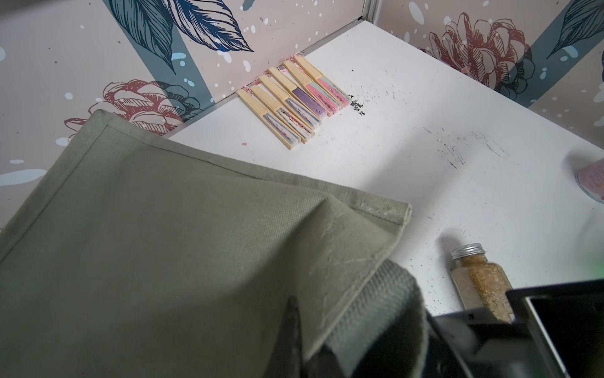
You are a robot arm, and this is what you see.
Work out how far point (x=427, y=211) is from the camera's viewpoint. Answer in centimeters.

about 37.8 cm

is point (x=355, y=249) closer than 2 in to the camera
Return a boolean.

false

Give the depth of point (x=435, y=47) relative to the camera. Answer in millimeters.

about 610 mm

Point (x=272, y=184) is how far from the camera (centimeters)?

about 12.8 cm

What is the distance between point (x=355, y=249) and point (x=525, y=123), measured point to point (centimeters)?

about 62.7 cm

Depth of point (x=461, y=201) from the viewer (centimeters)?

about 38.6 cm

